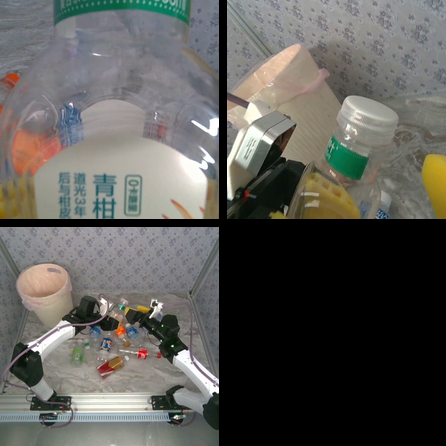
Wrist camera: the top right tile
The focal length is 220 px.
Query: Does the TCP fall short of the bottle at (364, 139) after 0.9 inches along its heading? Return a boolean.
Result: true
Query: Is the target, the bottle at (364, 139), left or right of where the fingers are?
Result: Relative to my fingers, the bottle at (364, 139) is on my right.
